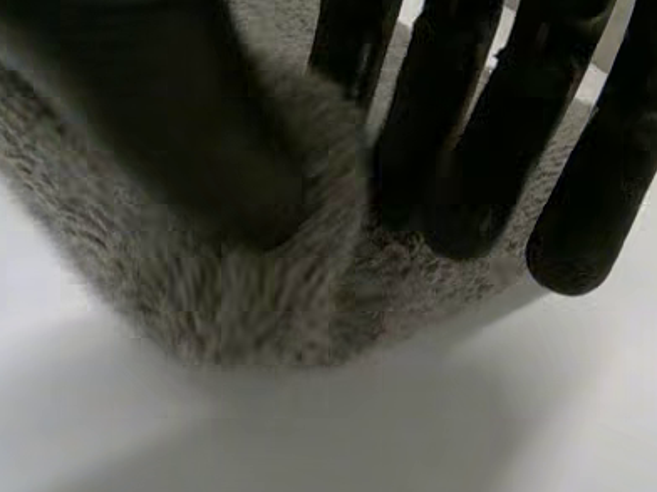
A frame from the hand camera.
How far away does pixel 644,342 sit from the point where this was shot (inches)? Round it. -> 9
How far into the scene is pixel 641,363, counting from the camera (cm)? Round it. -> 21
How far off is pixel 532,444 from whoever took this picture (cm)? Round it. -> 16
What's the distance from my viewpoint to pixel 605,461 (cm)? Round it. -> 17
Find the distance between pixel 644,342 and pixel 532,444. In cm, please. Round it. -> 8
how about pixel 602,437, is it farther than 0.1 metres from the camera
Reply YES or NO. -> YES
